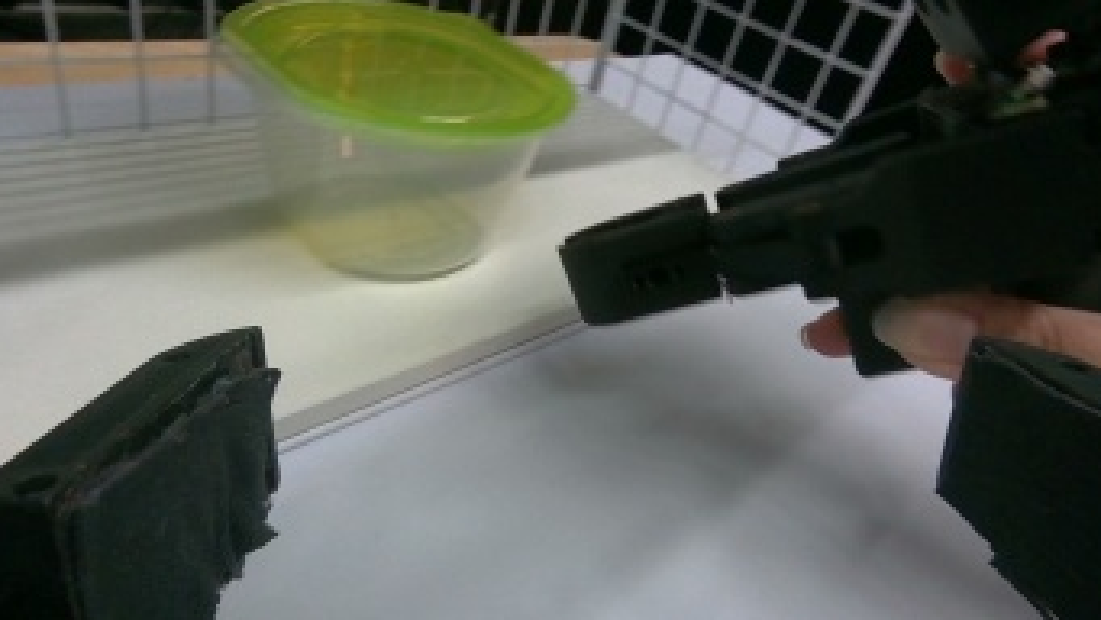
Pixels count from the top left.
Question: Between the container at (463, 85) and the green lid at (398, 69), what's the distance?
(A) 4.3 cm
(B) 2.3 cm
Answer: B

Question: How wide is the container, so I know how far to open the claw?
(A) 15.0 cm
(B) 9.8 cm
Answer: B

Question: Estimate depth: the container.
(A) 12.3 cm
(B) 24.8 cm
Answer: B

